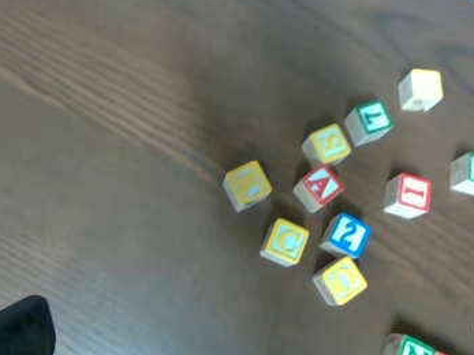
- hand lateral shift for the yellow-faced block near 324,146 (cm; positive means right): 6
- the yellowish block near 421,92 vs the yellowish cube near 246,180 gripper proximity: yellowish cube
- depth to the yellow-faced block near 324,146 (cm): 40
